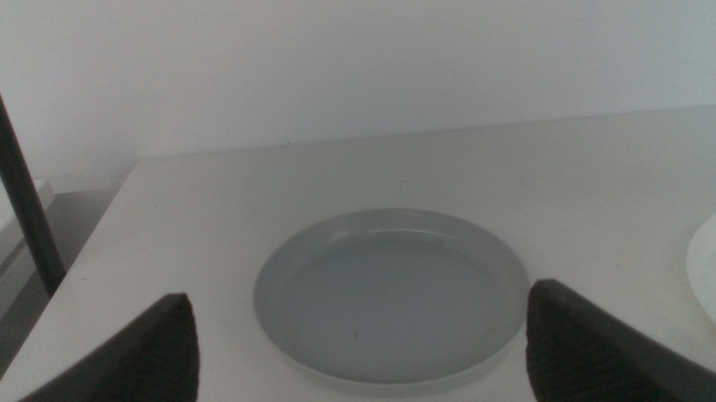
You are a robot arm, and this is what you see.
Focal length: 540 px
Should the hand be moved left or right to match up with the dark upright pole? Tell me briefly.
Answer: Left, as far as I can tell.
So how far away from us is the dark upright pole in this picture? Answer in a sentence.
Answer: That's 39.3 cm.
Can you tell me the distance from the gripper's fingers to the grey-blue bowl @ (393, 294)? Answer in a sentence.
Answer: Distance is 27.2 cm.
